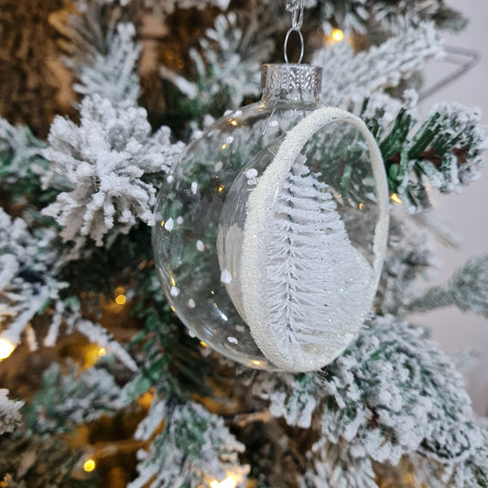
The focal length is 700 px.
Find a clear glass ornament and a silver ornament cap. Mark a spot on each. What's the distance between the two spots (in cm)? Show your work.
Clear glass ornament: pixel (224, 221), depth ≈ 20.7 cm
Silver ornament cap: pixel (291, 80), depth ≈ 21.3 cm
Difference in the image plane ≈ 4.8 cm
Depth difference = 21.3 − 20.7 = 0.6 cm
Total distance = √(difference in the image plane² + depth difference²) = √(4.8² + 0.6²) = 4.8 cm
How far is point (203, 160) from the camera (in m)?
0.217
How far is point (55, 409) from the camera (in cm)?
26.3
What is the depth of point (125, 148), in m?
0.222
